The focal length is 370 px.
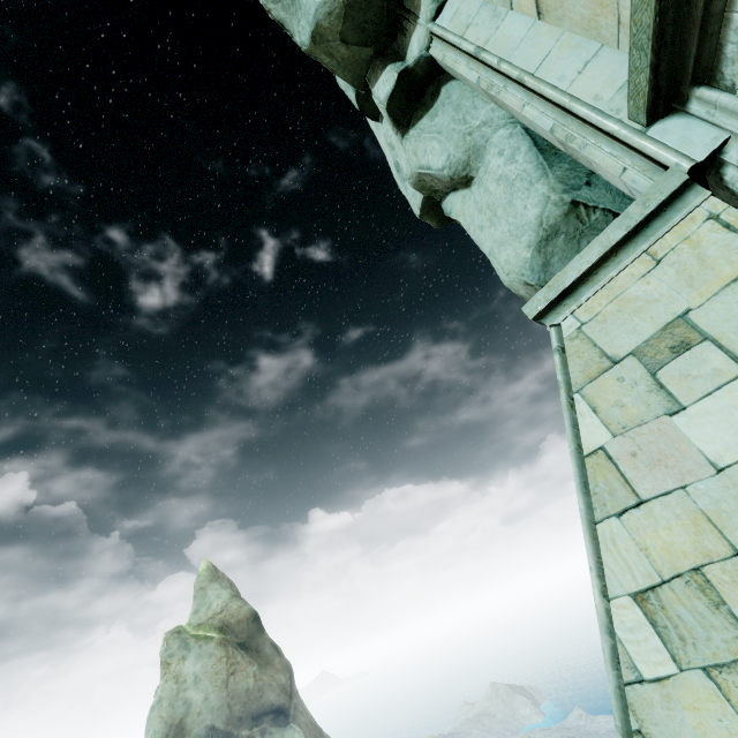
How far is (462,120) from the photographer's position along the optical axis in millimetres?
5328

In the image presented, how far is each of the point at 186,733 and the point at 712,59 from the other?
45325 mm

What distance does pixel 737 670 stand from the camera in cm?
200

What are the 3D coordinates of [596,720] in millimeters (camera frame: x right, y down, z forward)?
(35045, 54031, 56781)

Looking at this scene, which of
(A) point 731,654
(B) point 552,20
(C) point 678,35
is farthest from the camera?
(B) point 552,20

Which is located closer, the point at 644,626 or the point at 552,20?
the point at 644,626

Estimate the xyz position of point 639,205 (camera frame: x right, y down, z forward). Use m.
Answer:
(1.93, -1.16, 2.63)

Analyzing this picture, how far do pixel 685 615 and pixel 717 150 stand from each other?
2.90 metres

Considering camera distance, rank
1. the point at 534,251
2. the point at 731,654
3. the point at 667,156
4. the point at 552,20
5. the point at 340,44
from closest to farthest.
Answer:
1. the point at 731,654
2. the point at 667,156
3. the point at 552,20
4. the point at 534,251
5. the point at 340,44

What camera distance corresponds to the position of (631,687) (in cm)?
234

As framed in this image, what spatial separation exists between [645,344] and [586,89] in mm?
2230

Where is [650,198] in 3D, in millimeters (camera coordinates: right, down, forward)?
(1974, -1191, 2584)

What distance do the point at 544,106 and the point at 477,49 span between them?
1293 mm

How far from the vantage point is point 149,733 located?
3002 cm

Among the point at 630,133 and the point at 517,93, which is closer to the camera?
the point at 630,133

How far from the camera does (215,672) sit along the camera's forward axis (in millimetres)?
33094

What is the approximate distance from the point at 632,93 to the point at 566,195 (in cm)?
176

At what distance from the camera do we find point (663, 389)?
2.43 m

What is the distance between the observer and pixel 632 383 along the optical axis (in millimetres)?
2574

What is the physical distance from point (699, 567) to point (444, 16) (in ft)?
20.5

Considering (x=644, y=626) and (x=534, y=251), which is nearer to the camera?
(x=644, y=626)

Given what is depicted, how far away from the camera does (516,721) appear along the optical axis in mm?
69938

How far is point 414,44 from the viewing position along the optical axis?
17.6ft
